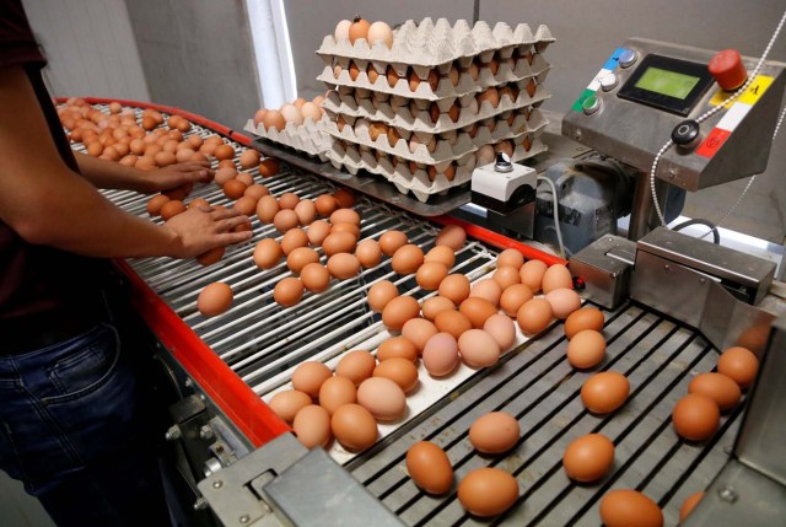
How big is the depth gap between the black cable at (x=700, y=222) and the brown egg at (x=488, y=491)? A rough figure will do. ~30 cm.
What's the z-distance of the electrical cable at (x=555, y=214) from the camera? A rough figure will do. ~97 cm.
What is the distance between the camera and the egg carton at (x=440, y=46)? A rough figure will do. ~96 cm.
How much distance separates the camera from point (x=733, y=324)? A rough figure will do. ~77 cm.
